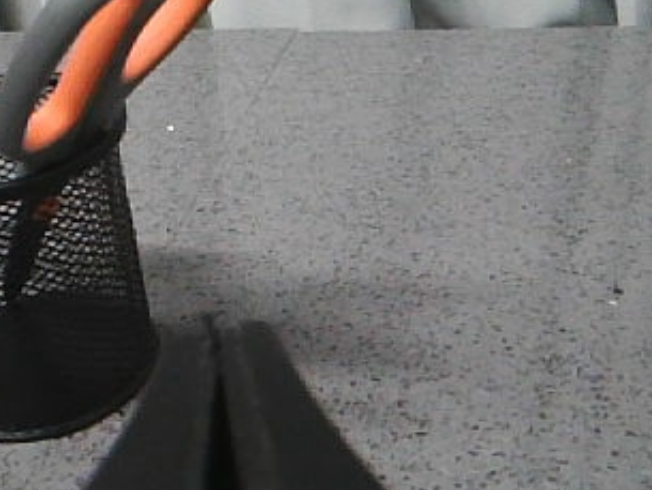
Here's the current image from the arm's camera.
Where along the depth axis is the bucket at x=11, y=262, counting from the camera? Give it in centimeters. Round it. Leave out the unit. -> 31
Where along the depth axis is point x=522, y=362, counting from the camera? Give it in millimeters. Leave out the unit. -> 363
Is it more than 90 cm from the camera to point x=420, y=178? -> No.
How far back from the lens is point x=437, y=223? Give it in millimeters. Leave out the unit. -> 441
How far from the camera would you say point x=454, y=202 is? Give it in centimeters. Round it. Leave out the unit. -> 45
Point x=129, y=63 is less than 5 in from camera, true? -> No.
